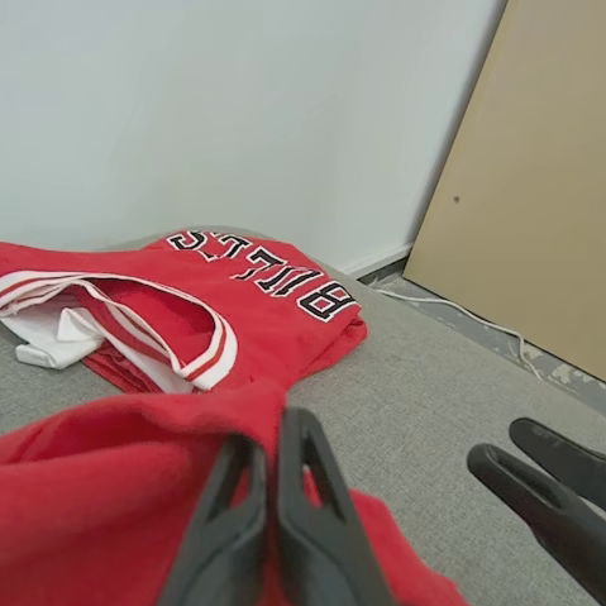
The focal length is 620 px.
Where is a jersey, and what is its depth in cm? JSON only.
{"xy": [204, 313], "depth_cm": 33.7}
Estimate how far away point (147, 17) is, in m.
0.552
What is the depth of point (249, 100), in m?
0.718
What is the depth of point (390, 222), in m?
1.251
